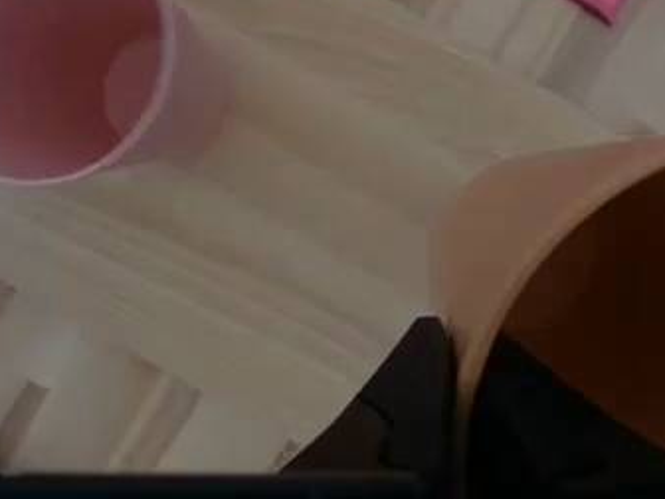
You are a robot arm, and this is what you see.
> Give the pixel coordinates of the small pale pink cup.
(28, 62)
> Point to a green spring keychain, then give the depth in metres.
I'd need a view that shows the green spring keychain, and this one doesn't.
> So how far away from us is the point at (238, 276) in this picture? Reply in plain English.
0.296 meters, roughly.
